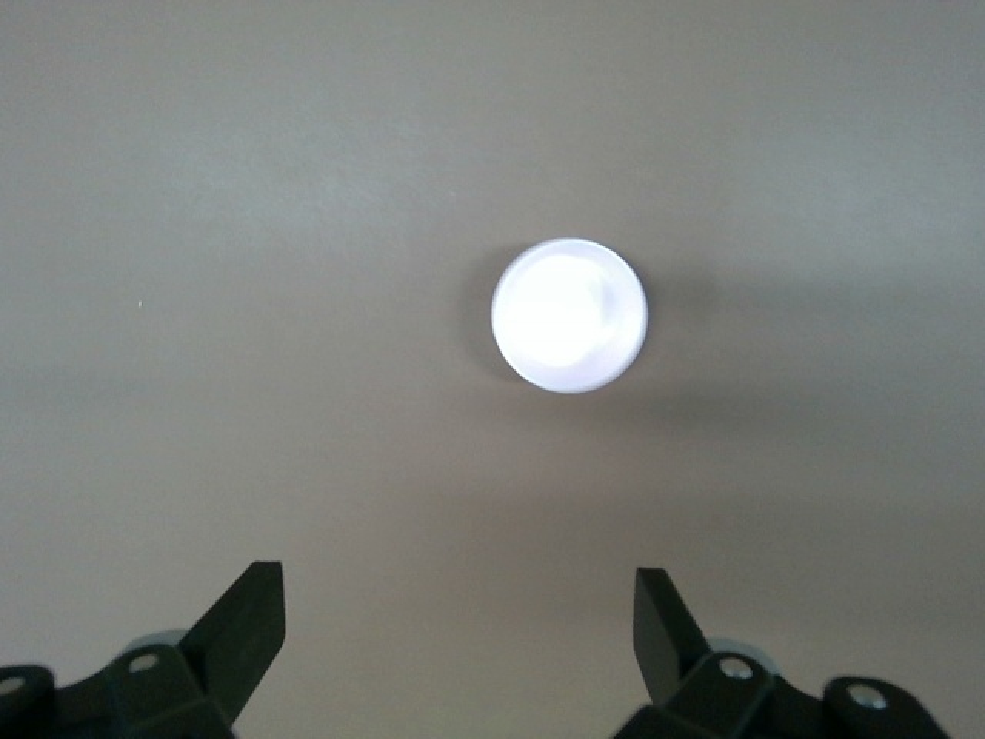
**Question:** Width across the white bowl, please. I need it in centimeters. No need to be exact. Format: JSON
**Answer:** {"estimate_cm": 13}

